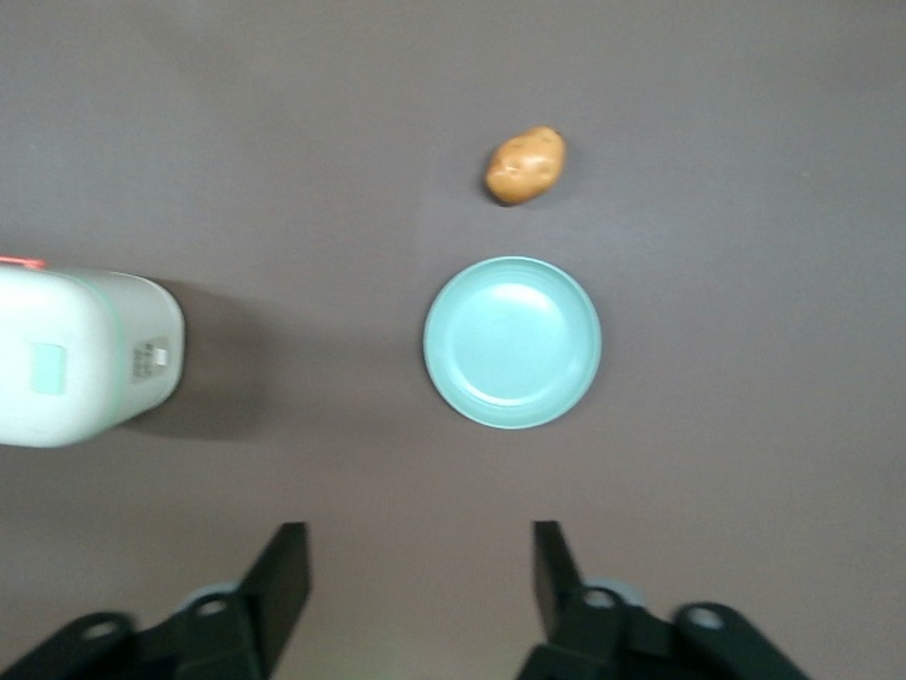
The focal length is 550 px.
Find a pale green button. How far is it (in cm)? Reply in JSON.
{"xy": [48, 357], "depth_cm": 47.3}
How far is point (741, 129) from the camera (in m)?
0.617
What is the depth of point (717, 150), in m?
0.620
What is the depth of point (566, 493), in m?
0.671
